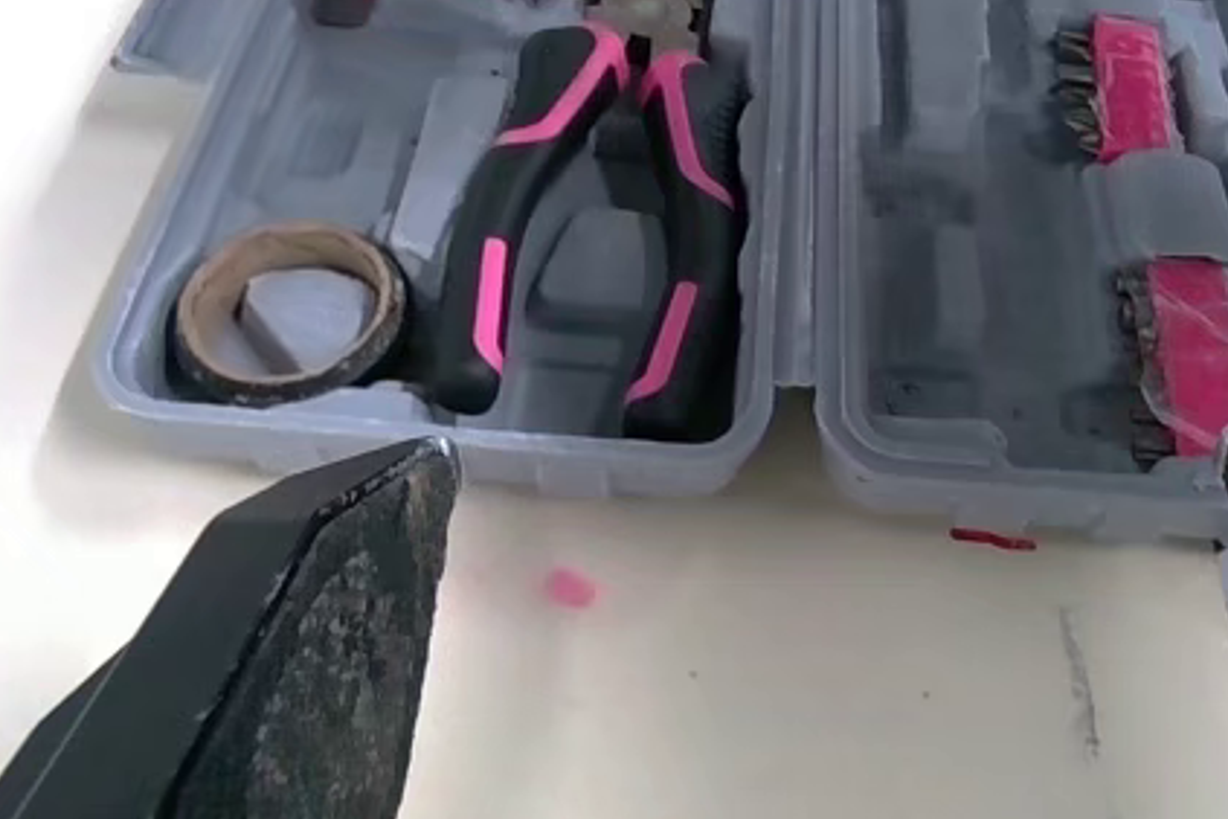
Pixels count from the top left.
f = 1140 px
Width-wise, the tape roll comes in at 4.2 cm.
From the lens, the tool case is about 24.5 cm away.
